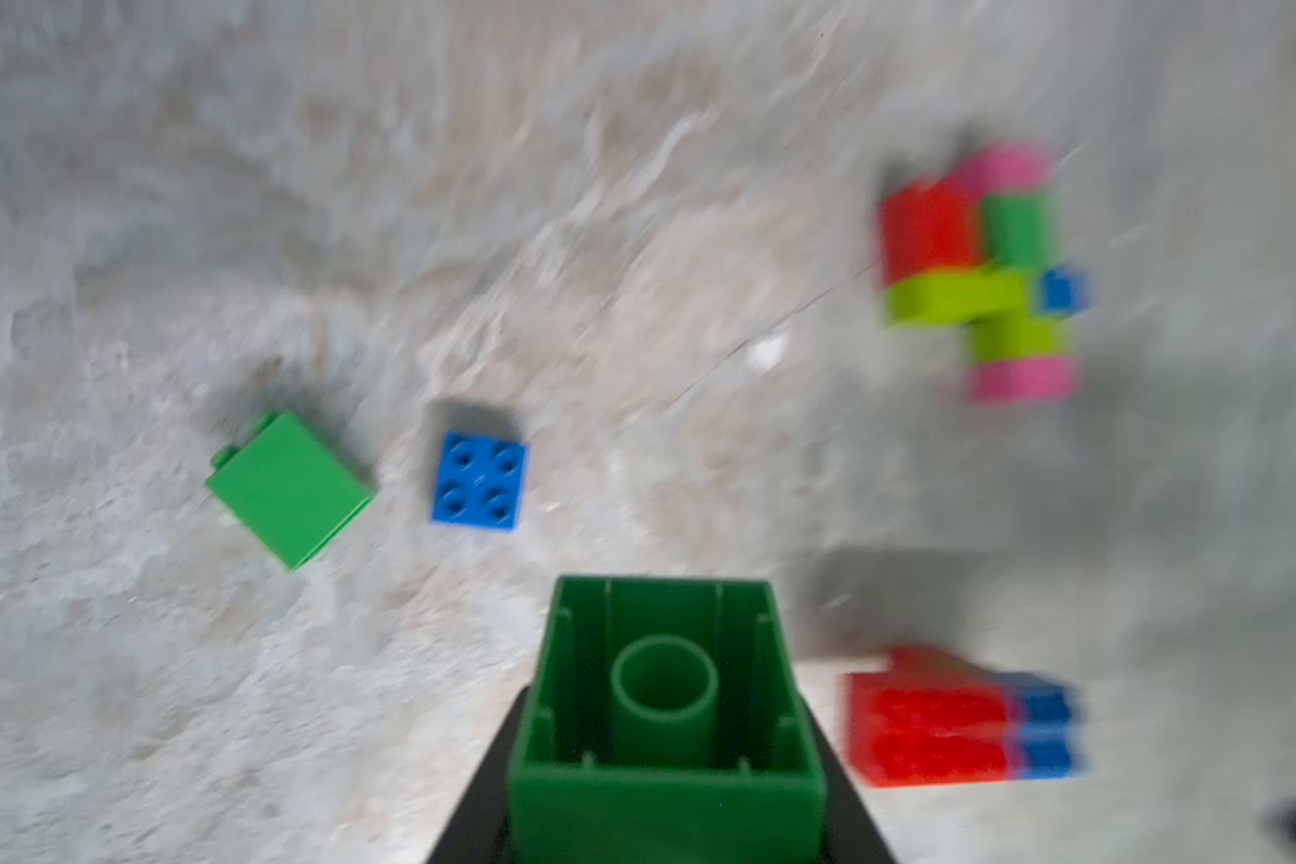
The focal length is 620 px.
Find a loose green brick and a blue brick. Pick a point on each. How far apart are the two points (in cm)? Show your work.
Loose green brick: at (289, 488), depth ≈ 20.6 cm
Blue brick: at (479, 478), depth ≈ 23.5 cm
Offset across the image ≈ 5.5 cm
Depth offset = 23.5 - 20.6 = 2.9 cm
Straight-line distance = sqrt(offset across the image^2 + depth offset^2) = sqrt(5.5^2 + 2.9^2) = 6.2 cm
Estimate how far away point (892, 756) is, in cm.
23.0
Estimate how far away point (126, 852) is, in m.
0.206
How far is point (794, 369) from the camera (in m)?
0.300
